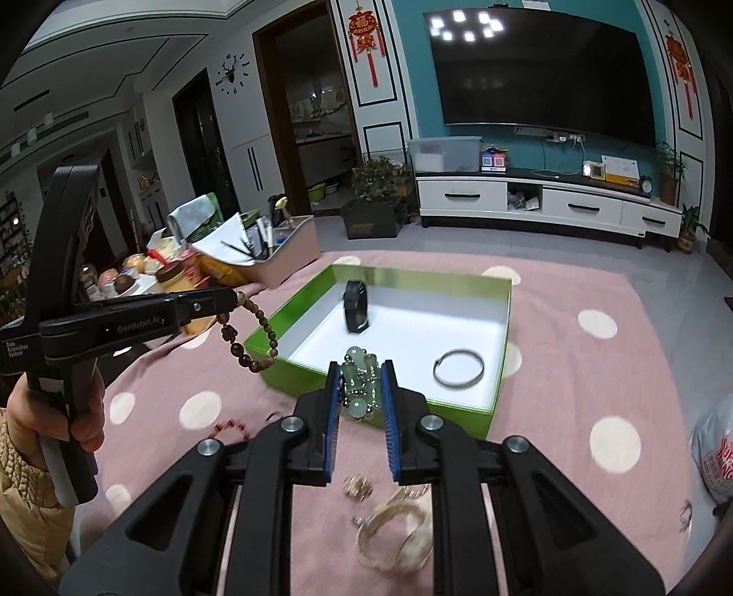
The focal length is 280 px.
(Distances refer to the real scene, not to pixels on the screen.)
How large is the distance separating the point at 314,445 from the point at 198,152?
14.363 ft

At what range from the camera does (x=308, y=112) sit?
3.616 meters

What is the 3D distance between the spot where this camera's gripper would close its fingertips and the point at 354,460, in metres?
0.168

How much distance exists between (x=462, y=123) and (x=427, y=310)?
1816 mm

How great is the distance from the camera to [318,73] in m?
3.227

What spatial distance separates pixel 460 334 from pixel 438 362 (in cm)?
6.1

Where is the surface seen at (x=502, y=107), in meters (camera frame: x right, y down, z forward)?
(0.944, -1.287, 1.409)

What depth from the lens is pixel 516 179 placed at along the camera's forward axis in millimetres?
1446

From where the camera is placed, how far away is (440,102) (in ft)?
5.329

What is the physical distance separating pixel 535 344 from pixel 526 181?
156.3cm

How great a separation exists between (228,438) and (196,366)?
17.6 centimetres

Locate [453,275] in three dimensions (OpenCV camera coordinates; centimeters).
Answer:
(12.1, -2.9, 36.2)

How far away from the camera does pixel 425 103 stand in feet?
5.493

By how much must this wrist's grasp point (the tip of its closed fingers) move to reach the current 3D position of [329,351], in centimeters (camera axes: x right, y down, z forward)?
(-4.6, 3.8, 25.5)

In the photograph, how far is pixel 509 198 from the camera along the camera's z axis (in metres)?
1.579

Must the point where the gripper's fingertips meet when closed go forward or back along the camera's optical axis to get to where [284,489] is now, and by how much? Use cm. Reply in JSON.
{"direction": "back", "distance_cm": 7.7}

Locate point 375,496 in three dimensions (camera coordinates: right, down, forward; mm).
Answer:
(12, 178, 207)

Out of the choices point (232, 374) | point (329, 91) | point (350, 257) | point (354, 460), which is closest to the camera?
point (354, 460)

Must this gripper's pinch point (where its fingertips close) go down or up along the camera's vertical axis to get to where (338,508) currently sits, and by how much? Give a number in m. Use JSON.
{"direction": "down", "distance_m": 0.152}

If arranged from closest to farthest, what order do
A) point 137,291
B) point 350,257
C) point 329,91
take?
point 137,291, point 350,257, point 329,91

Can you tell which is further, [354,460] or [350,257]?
[350,257]

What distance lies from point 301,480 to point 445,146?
188.7cm

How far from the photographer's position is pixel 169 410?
1.051ft

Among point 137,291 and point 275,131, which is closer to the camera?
point 137,291

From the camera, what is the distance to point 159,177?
8.978ft

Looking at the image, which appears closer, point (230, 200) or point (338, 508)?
point (338, 508)

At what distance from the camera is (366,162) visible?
1951 millimetres
